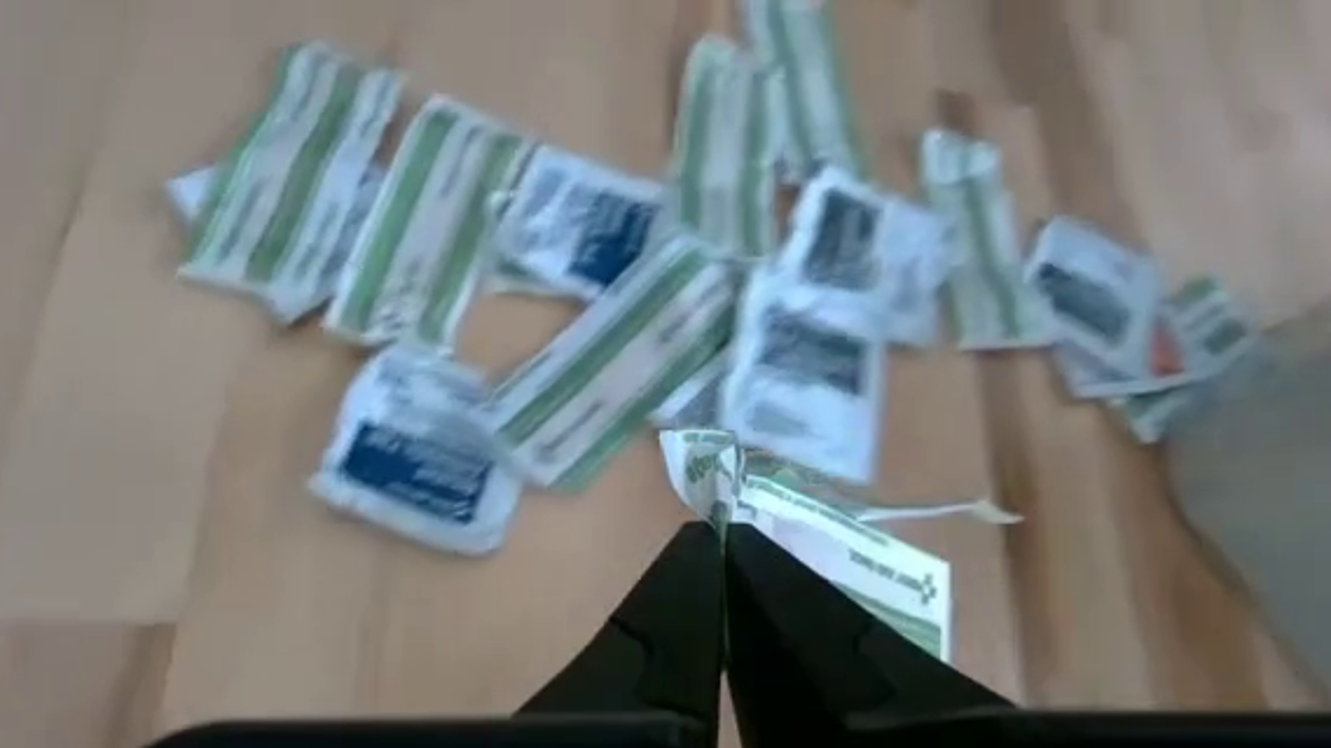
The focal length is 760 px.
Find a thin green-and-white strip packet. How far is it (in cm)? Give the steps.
Position in the image: (726, 143)
Opposite edges: (675, 143), (780, 149)
Size in the image = √((780 − 675)² + (149 − 143)²) = 105 px
Physical size ≈ 3.8 cm
Depth = focal length × physical size / size in the image = 760 × 3.8 / 105 = 27.5 cm
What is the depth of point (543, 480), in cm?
20.3
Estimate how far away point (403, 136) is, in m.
0.23
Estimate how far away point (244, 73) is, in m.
0.22
